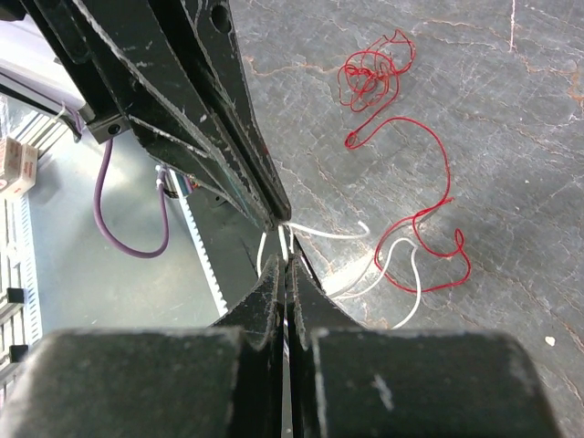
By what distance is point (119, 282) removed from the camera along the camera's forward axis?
0.530 metres

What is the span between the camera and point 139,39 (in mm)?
115

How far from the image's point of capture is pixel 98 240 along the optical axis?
0.581m

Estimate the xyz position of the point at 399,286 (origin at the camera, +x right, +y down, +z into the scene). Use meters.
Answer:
(0.106, 0.065, 0.347)

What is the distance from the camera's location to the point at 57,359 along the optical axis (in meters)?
0.032

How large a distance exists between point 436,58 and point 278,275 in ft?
1.221

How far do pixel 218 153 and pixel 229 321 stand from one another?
73mm

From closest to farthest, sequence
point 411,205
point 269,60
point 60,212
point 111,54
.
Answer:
point 111,54 → point 411,205 → point 269,60 → point 60,212

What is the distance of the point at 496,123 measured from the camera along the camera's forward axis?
0.343 m

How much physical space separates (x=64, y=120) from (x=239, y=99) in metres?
0.705

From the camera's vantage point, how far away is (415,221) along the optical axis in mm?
355

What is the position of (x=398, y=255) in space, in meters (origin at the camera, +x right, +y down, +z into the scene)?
(0.107, 0.035, 0.355)

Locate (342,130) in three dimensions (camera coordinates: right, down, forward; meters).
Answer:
(0.062, -0.105, 0.421)

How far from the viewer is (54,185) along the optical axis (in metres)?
0.690

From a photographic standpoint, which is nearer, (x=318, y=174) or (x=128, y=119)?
(x=128, y=119)

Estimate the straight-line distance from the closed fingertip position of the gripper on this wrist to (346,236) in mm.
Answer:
239

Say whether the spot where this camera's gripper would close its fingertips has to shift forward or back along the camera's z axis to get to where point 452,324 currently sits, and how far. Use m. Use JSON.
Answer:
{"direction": "forward", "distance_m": 0.168}

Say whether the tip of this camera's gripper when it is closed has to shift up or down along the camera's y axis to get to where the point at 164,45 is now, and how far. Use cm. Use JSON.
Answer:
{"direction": "up", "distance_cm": 7.7}

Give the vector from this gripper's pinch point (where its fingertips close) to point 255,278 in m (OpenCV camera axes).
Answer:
(-0.038, 0.052, 0.272)

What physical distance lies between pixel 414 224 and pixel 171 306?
12.81 inches

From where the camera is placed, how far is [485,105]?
1.153 feet

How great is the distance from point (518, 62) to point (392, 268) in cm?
23.8

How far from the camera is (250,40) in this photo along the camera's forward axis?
535 mm

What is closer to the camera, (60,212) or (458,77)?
(458,77)

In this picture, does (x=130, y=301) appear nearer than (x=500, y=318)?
No

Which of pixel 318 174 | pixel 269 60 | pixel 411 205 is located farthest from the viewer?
pixel 269 60

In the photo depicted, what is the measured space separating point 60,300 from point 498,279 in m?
0.634
